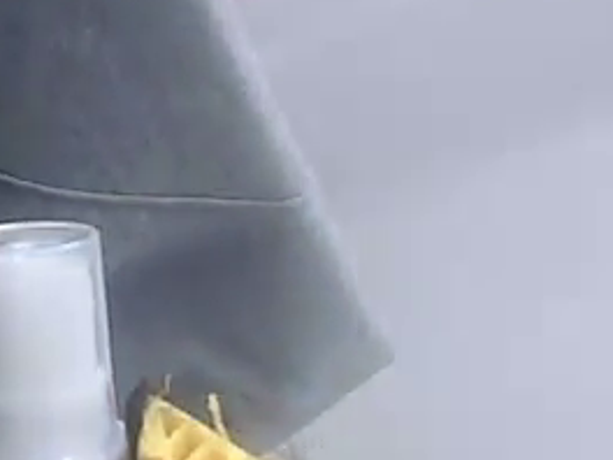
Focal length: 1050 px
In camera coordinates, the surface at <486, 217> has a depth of 1.50 m.
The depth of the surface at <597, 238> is 1.42 m.
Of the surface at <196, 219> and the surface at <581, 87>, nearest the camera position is the surface at <196, 219>.
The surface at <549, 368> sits 1.29 m from the camera.
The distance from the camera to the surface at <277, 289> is 0.54 m.
